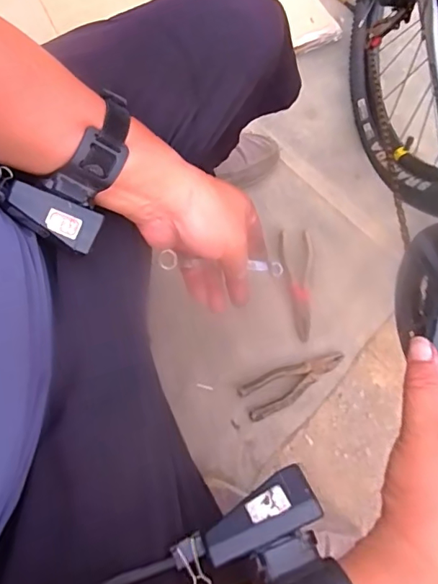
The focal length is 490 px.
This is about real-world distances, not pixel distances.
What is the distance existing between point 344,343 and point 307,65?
0.484 m

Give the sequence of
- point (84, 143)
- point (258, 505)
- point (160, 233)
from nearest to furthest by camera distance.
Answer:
1. point (84, 143)
2. point (258, 505)
3. point (160, 233)

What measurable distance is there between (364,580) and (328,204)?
2.024ft

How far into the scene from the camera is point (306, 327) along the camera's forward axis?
815 mm

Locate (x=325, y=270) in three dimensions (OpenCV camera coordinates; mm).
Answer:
(163, -50, 831)

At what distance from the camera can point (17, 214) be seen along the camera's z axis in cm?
32.3

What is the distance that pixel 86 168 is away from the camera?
311mm

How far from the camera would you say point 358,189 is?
854 mm

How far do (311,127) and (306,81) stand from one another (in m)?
0.097

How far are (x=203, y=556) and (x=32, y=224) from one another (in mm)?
223

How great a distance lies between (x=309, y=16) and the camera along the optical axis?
0.838 m

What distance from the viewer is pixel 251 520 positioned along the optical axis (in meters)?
0.339

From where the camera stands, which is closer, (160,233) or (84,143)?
(84,143)

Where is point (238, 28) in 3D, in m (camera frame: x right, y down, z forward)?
(0.019, -0.217, 0.363)

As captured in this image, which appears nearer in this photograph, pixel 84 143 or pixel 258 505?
pixel 84 143

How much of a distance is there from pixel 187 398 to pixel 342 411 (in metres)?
0.233

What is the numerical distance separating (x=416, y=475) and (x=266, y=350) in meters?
0.470

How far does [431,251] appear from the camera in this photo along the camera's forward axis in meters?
0.575

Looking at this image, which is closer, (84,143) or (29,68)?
(29,68)

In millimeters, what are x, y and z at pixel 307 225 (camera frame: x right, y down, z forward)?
(143, -124, 841)

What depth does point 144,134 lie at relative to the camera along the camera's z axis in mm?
338

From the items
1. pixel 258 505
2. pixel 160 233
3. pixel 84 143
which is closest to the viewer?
pixel 84 143

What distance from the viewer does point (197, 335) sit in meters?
0.769
